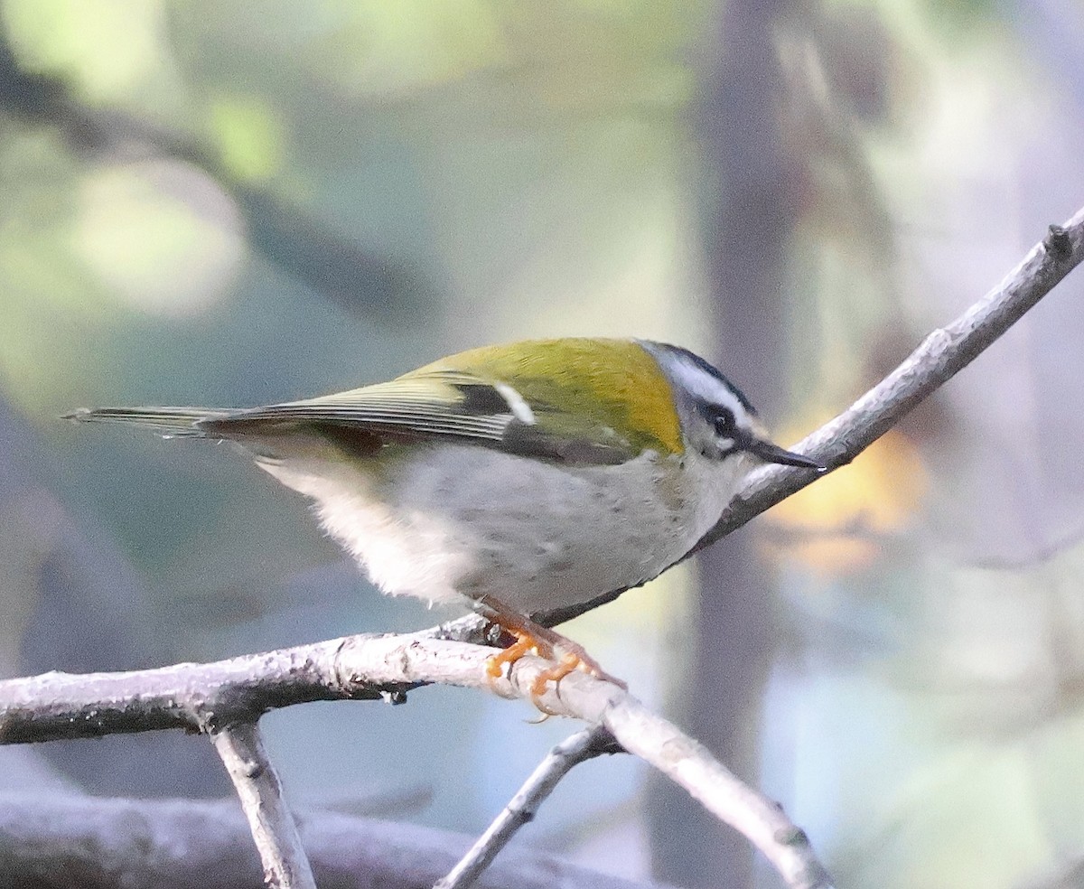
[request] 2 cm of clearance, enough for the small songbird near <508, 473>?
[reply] nope
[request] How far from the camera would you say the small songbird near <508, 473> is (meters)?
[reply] The estimated depth of the small songbird near <508, 473> from the camera is 0.182 m.
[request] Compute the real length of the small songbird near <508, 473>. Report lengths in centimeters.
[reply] The longest side of the small songbird near <508, 473> is approximately 9.0 cm.
